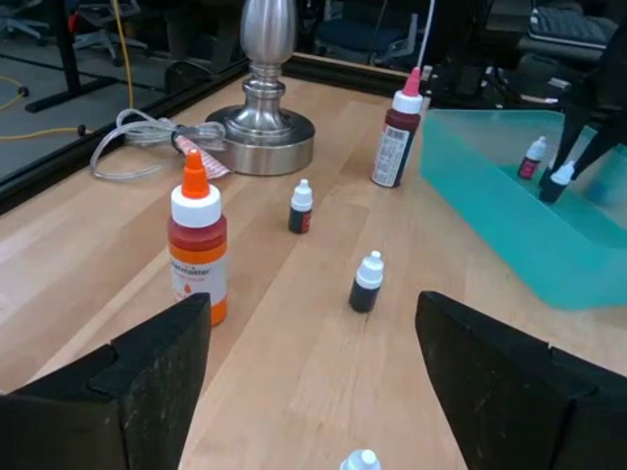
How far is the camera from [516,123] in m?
0.53

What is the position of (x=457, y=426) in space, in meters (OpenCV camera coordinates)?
(0.030, 0.040, 0.089)

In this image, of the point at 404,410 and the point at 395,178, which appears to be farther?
the point at 395,178

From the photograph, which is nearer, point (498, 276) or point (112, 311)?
point (112, 311)

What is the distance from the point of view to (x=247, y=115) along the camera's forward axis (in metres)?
0.46

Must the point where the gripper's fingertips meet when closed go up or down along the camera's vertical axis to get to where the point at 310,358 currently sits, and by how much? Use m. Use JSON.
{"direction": "down", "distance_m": 0.059}

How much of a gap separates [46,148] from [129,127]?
2.24 m

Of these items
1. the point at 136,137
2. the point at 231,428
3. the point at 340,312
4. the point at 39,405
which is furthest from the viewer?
the point at 136,137

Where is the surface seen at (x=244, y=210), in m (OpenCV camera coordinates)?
(-0.066, -0.023, 0.398)

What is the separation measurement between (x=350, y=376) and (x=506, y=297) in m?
0.16

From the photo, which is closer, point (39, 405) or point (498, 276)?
point (39, 405)

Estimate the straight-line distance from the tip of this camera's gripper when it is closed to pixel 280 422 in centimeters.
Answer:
15.1

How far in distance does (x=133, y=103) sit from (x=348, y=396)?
311.5 centimetres

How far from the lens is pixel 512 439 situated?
0.07m

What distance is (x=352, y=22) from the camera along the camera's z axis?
8.922ft

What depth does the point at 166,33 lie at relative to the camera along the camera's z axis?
3313 mm

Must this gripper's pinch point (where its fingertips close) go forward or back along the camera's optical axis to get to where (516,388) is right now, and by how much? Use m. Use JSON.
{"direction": "back", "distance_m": 0.038}

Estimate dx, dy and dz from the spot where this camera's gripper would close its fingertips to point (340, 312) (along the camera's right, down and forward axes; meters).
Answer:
(0.018, 0.036, 0.199)

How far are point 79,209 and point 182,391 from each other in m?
0.34

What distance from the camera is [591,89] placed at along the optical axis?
0.42 meters

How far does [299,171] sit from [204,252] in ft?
0.82

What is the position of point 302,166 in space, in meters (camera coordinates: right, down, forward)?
(-0.014, -0.077, 0.478)

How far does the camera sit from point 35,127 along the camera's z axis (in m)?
2.42

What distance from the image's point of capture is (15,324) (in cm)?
25.6

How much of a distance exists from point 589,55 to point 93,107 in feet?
9.33

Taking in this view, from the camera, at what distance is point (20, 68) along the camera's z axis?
10.560ft

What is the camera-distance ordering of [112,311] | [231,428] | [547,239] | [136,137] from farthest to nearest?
[136,137]
[547,239]
[112,311]
[231,428]
